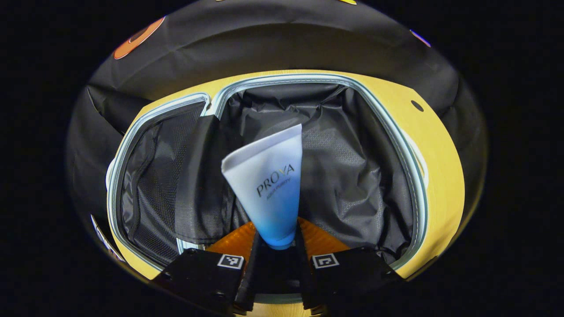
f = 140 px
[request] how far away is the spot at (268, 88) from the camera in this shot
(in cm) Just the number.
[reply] 19
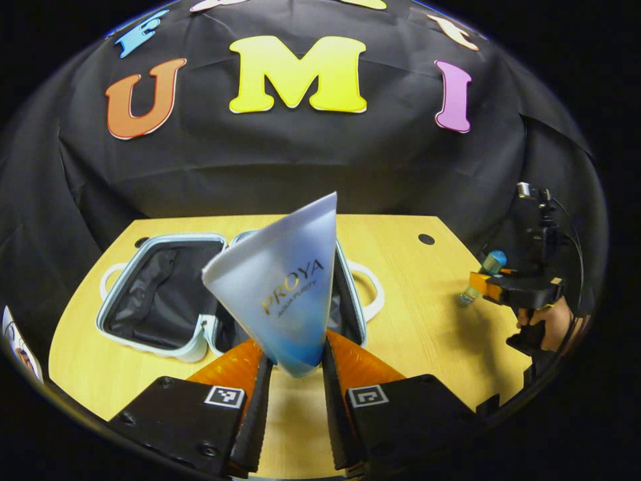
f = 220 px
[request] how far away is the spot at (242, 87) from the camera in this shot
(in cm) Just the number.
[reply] 36
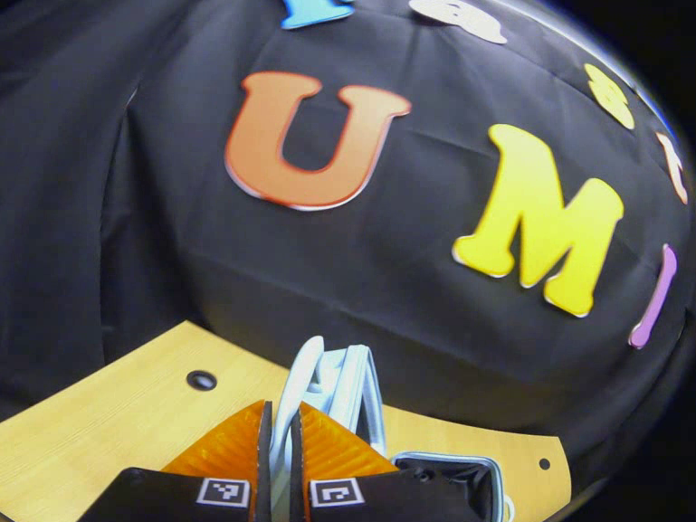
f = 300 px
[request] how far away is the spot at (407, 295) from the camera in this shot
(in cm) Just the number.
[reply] 46
